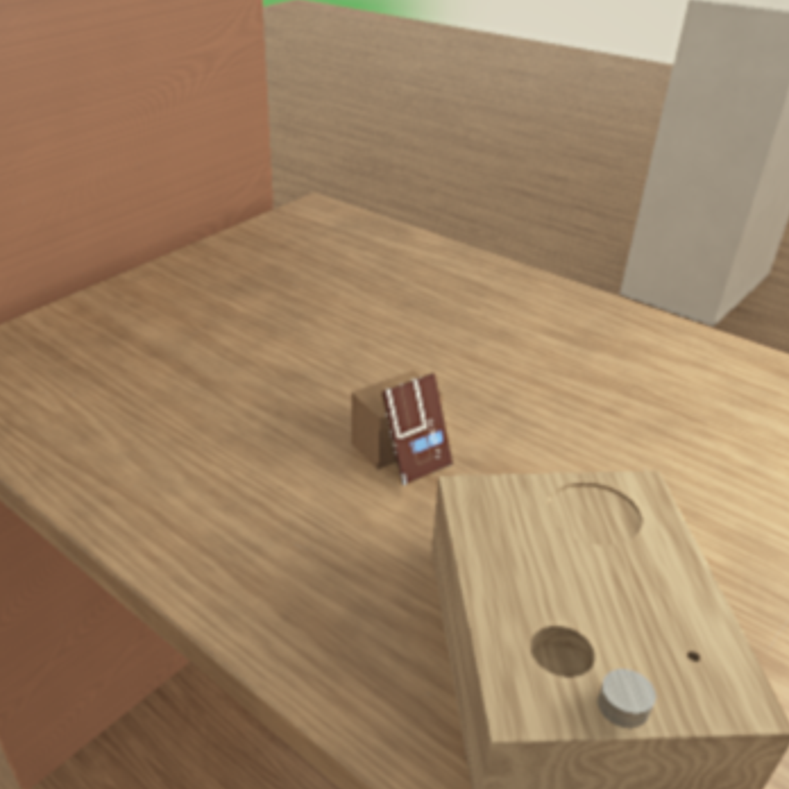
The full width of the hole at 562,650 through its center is 3.2 cm.
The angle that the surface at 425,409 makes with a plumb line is 25°.
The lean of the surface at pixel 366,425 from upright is 1°.
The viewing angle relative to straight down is 55°.
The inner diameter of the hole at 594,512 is 5.5 cm.
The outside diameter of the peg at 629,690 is 2.4 cm.
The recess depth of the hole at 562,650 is 1.6 cm.
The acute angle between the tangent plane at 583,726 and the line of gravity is 89°.
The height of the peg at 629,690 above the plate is 1.2 cm.
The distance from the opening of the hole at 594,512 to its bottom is 0.3 cm.
